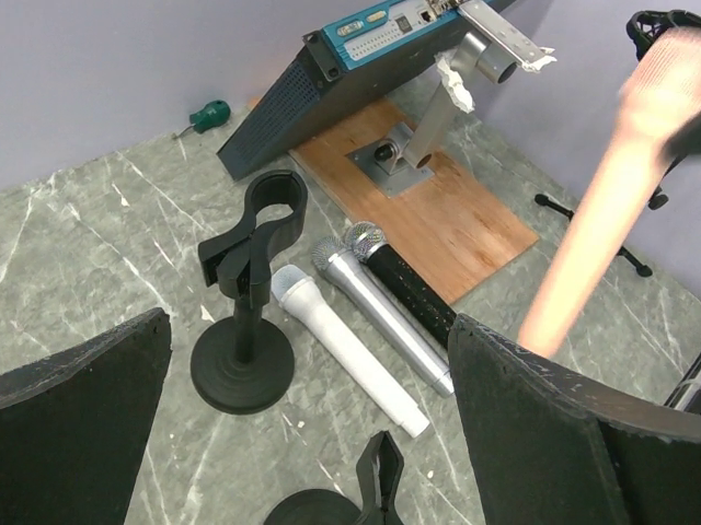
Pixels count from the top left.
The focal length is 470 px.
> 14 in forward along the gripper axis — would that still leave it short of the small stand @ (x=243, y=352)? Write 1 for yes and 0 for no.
0
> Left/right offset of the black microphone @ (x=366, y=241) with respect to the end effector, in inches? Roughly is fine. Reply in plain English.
The arm's lateral step to align the jaws with the black microphone @ (x=366, y=241) is 2 in right.
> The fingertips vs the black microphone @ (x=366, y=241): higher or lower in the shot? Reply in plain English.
In the shot, the fingertips appear lower than the black microphone @ (x=366, y=241).
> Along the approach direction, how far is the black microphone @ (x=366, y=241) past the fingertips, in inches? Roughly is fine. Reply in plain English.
The forward distance from the fingertips along the tool axis to the black microphone @ (x=366, y=241) is 12 in.
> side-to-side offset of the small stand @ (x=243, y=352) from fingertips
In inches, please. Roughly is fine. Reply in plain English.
Compared with the fingertips, the small stand @ (x=243, y=352) sits off to the side by 3 in left.
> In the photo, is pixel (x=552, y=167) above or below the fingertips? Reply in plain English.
Pixel (x=552, y=167) appears above the fingertips in the photo.
